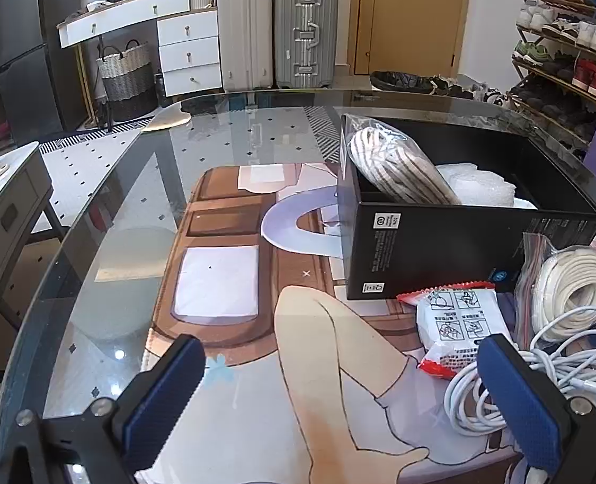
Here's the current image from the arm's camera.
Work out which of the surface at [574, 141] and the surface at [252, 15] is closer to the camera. surface at [574, 141]
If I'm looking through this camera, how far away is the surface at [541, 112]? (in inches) 47.3
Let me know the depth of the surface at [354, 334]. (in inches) 7.1
